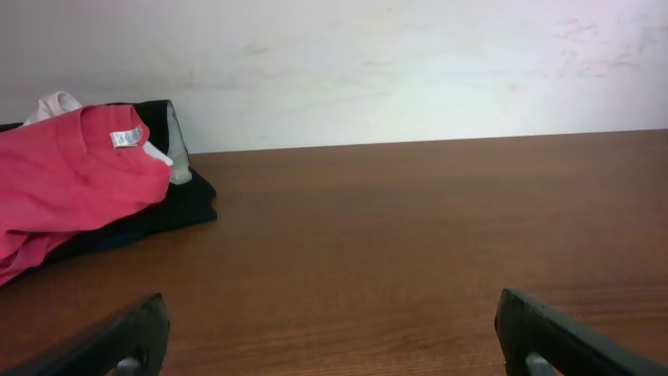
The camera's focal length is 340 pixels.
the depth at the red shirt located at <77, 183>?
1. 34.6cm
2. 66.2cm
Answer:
1
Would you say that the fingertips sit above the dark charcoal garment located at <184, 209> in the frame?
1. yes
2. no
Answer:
2
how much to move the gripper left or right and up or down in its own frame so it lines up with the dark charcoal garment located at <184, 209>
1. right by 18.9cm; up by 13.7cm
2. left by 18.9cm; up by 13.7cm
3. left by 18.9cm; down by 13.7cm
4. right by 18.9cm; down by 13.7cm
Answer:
3
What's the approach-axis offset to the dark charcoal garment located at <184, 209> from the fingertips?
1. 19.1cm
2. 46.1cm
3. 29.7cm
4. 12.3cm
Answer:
3
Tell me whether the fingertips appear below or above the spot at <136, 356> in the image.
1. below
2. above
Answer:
2
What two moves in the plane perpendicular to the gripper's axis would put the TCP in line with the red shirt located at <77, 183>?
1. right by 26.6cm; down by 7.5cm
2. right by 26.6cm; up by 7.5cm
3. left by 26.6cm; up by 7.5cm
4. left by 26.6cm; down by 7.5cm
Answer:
4
